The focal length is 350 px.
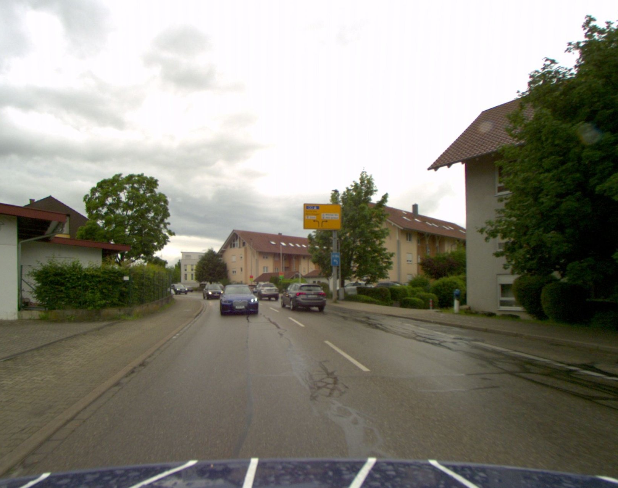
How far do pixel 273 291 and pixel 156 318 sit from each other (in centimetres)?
1527

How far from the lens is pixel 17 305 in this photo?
408 inches

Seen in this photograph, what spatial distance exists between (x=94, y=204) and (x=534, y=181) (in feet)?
88.7

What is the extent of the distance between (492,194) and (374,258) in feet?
46.0

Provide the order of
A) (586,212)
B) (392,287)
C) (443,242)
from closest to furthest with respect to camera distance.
1. (586,212)
2. (392,287)
3. (443,242)

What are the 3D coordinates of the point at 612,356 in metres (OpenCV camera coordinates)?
(6.62, 2.57, 8.66)

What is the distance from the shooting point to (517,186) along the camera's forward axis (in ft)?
41.7

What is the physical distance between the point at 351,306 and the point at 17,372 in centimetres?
1949

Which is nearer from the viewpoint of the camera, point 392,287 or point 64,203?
point 392,287

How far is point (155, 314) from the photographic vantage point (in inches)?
623

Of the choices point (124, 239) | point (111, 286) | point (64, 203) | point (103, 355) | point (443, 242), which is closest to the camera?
point (103, 355)

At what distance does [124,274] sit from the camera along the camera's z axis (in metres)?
12.9

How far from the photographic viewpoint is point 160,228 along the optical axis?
2764 cm

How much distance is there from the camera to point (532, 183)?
10841 mm

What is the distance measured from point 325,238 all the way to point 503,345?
20229mm

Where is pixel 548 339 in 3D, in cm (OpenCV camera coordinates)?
(658, 274, 1071)

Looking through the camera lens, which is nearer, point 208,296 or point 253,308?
point 253,308

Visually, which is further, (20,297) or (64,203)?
(64,203)

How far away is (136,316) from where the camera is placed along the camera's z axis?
13.0 m

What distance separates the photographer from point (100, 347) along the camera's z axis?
7.81m

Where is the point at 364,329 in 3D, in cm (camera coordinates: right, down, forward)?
(183, 299, 1224)

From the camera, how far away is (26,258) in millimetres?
14820

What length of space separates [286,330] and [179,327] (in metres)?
4.03
